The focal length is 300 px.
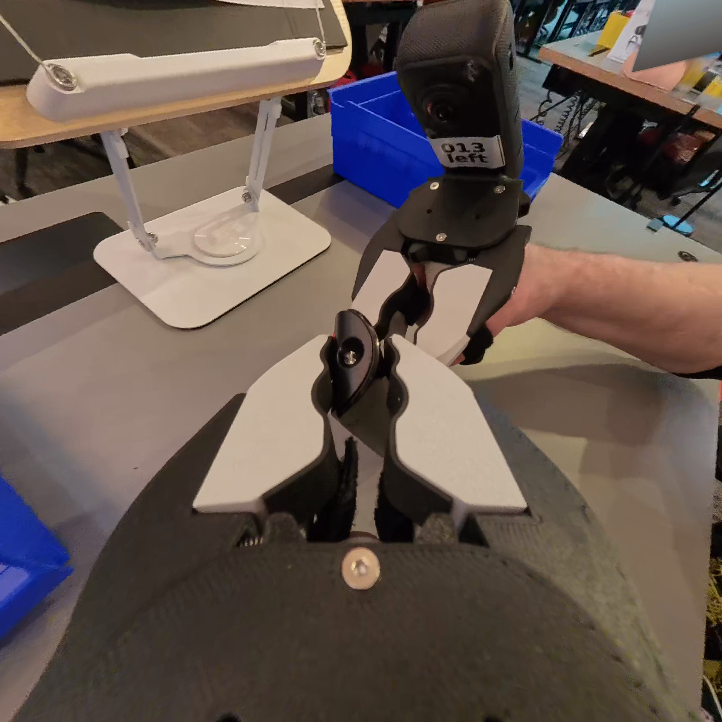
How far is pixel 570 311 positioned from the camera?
0.260m

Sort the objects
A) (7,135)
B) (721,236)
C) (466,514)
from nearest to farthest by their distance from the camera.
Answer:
(466,514) < (7,135) < (721,236)

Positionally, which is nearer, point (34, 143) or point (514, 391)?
point (34, 143)

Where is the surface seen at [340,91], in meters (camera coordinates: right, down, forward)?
(-0.028, -0.367, 0.412)

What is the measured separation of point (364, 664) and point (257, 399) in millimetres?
65

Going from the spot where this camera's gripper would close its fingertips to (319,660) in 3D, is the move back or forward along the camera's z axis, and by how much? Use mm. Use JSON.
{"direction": "back", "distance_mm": 103}

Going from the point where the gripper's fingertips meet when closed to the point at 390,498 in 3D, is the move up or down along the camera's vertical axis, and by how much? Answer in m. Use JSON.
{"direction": "down", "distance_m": 0.046}

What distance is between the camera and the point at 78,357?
26.3 cm

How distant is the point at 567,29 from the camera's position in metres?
3.901

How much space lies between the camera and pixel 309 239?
388 millimetres

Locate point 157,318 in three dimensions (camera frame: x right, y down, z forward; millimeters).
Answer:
(-199, -42, 296)

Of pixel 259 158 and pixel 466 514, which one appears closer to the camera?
pixel 466 514

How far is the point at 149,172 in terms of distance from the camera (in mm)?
416

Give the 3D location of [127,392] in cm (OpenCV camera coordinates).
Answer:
(-19.5, 2.6, 25.3)

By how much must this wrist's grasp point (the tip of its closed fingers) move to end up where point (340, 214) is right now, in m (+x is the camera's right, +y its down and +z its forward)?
(-0.030, -0.198, 0.290)

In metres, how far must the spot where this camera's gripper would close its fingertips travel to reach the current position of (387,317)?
0.053

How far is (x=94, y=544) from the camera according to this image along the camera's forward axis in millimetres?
198

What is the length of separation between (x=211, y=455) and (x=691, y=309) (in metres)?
0.368

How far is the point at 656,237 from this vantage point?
0.536 m

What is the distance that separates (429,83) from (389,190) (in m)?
0.348

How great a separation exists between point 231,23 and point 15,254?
30.6 centimetres

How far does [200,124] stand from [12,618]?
8.819ft

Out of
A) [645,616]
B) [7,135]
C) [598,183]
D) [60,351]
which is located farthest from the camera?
[598,183]

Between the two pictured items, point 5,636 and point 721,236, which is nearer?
point 5,636

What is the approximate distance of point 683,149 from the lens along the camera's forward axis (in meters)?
1.496

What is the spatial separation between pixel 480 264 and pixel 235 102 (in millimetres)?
230

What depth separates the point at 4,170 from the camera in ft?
4.766
